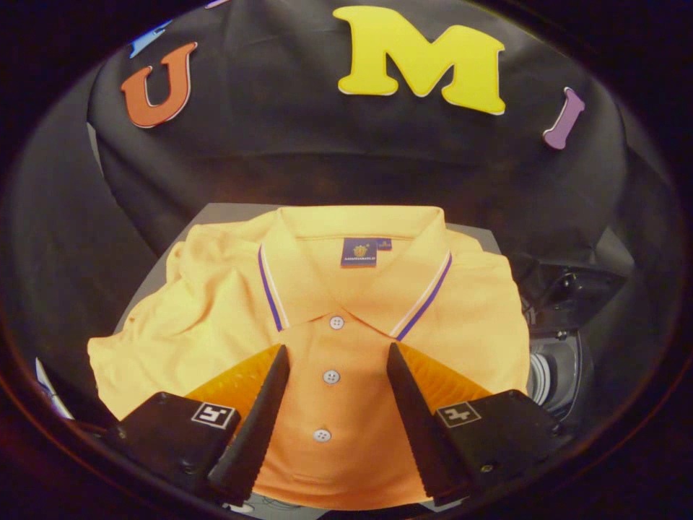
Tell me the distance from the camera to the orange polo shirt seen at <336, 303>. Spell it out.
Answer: Fifteen centimetres
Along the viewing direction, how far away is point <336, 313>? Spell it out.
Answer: Fourteen centimetres
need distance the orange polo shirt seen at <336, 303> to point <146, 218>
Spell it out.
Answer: Eighty-nine centimetres
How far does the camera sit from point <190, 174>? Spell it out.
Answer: Fifty-one centimetres
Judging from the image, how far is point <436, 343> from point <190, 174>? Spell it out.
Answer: Seventy-two centimetres
